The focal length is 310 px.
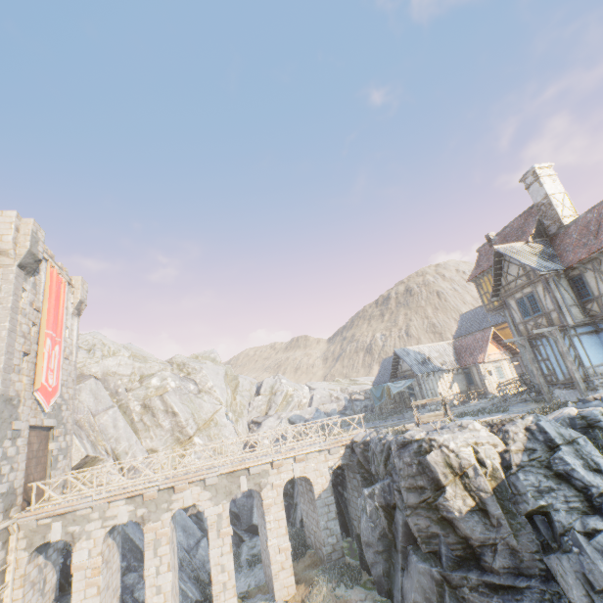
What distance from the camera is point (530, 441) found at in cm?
1187

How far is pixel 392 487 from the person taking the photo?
15.1m

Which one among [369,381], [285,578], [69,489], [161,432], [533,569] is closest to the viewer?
[533,569]

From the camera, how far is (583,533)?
9.55 metres

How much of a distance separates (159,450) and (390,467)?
23.7 m

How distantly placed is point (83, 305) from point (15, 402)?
10.4m

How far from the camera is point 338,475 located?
22016 mm

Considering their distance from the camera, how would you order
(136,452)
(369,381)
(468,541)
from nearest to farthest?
(468,541)
(136,452)
(369,381)

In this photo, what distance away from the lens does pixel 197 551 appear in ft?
78.6

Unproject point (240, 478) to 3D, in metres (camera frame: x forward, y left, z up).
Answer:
(17.64, 3.42, -9.90)

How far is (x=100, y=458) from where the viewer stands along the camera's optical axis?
78.8 feet

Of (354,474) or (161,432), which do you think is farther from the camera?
(161,432)

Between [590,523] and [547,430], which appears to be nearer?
[590,523]

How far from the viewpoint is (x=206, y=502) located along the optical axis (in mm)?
16865

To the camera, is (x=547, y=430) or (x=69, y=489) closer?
(x=547, y=430)

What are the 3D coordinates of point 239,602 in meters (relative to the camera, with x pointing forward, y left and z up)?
(18.04, 3.54, -17.15)

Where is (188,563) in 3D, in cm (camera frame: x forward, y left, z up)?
(2266, 811, -1878)

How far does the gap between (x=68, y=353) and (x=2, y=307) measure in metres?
7.19

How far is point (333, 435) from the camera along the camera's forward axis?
2057 cm

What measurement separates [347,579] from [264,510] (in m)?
5.33

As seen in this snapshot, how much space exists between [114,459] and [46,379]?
1092cm

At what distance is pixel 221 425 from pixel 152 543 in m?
19.5

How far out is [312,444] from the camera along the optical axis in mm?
19470
